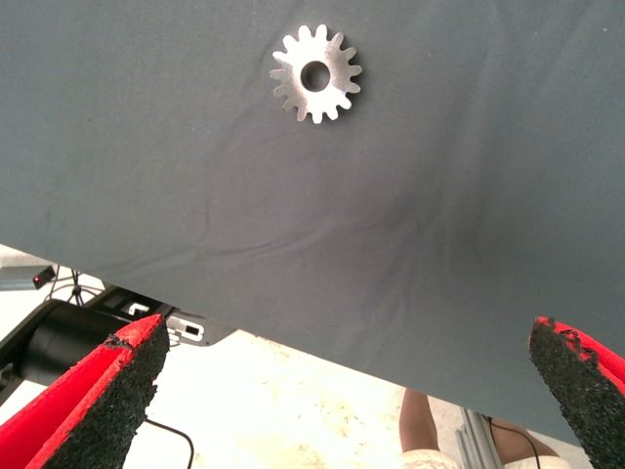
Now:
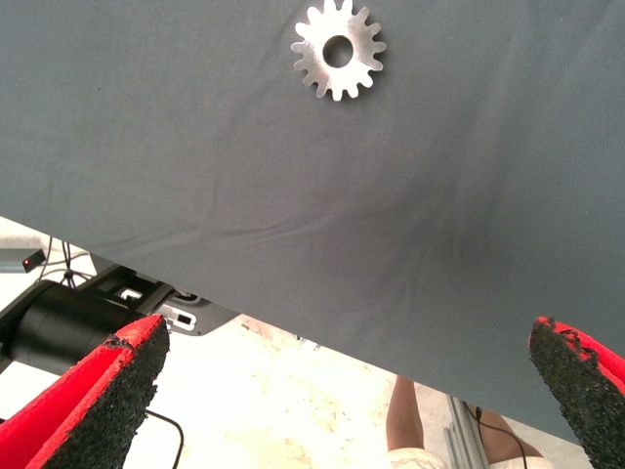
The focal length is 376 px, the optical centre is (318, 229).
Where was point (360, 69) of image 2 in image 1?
[338, 92]
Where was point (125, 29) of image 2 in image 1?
[111, 62]
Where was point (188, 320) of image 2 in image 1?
[196, 331]
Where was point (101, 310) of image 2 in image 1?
[108, 327]
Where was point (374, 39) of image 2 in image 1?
[350, 63]
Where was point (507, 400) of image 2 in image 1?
[508, 405]
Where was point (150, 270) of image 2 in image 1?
[149, 291]
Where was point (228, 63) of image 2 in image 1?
[211, 89]
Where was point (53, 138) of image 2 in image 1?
[48, 168]
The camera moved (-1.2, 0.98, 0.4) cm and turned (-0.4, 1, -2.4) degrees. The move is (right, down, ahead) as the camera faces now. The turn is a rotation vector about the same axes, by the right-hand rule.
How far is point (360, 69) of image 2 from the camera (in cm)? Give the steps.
Same point in image 1: (338, 92)
Lens distortion: small
With the camera's turn undone = (338, 92) rotated by (0.4, -1, 2.4) degrees = (337, 90)
Disparity in x = 337 - 360 = -23 px
Pixels from centre = 337 - 318 = 19 px
Depth = (focal length × move right - pixels from centre × move ahead) / disparity = (376 × (-1.2) - 19 × 0.4) / (-23) = (-451.2 - 7.6) / (-23) = -458.8 / (-23) = 19.9 cm
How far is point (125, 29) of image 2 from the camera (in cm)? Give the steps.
Same point in image 1: (111, 62)
Lens distortion: small
With the camera's turn undone = (111, 62) rotated by (0.4, -1, 2.4) degrees = (109, 48)
Disparity in y = 48 - 29 = 19 px
Pixels from centre = 48 - 229 = -181 px
Depth = (focal length × move down - pixels from centre × move ahead) / disparity = (376 × 0.98 - (-181) × 0.4) / 19 = (368.48 - (-72.4)) / 19 = 440.88 / 19 = 23.2 cm
